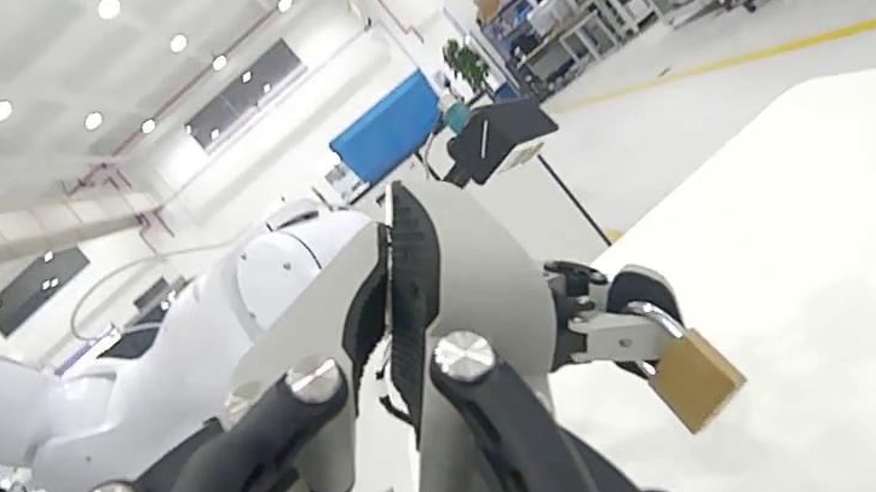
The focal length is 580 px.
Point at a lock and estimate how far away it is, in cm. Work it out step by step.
Pixel: (696, 380)
Endpoints: (650, 382), (698, 333)
Size in the image = sqrt((698 - 650)^2 + (382 - 333)^2) = 69 px
True size ≈ 3.5 cm
Depth = focal length * true size / size in the image = 580 * 3.5 / 69 = 29.4 cm
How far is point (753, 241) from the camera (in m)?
0.46
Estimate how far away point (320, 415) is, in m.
0.08
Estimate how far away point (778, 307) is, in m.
0.39
